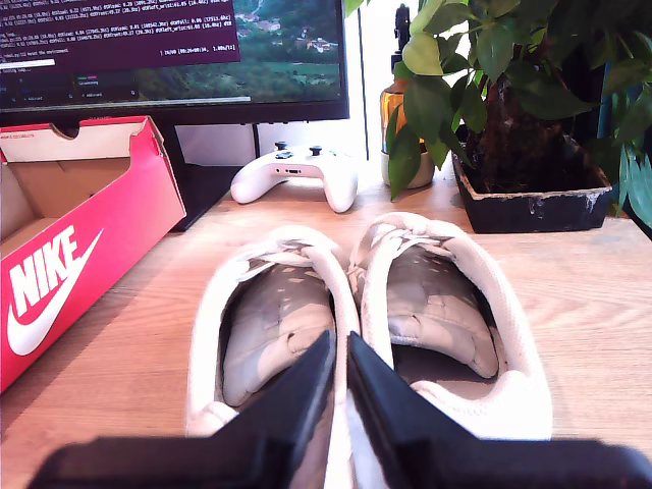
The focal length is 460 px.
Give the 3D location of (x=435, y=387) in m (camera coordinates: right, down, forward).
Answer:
(0.037, 0.051, 0.164)

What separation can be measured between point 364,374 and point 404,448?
0.109 feet

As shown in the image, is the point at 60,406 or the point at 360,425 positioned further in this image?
the point at 60,406

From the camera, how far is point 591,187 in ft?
1.414

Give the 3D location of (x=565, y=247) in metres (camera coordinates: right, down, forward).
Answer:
(0.205, 0.002, 0.409)

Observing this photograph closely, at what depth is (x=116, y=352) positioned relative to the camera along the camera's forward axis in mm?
347

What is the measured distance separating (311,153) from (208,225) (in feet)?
0.478

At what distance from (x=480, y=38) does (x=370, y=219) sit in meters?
0.205

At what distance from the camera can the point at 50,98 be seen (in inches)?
19.93

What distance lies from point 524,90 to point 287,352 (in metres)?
0.297

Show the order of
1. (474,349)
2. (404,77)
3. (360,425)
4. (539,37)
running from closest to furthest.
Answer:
1. (360,425)
2. (474,349)
3. (539,37)
4. (404,77)

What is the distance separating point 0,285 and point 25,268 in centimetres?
2.3

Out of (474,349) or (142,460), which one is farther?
(474,349)

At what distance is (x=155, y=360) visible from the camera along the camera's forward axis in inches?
13.23

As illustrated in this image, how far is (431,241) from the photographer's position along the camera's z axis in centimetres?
25.7

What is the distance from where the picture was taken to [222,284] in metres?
0.247

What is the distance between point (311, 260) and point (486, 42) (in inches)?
8.91

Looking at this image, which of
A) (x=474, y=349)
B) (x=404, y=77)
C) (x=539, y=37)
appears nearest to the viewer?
(x=474, y=349)

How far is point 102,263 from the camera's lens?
1.274 ft

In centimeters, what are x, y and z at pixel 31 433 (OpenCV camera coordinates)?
(-18.7, 11.8, 28.9)

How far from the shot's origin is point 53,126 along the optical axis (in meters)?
0.490

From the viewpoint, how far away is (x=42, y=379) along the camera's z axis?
33.0cm

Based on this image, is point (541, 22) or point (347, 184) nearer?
point (541, 22)
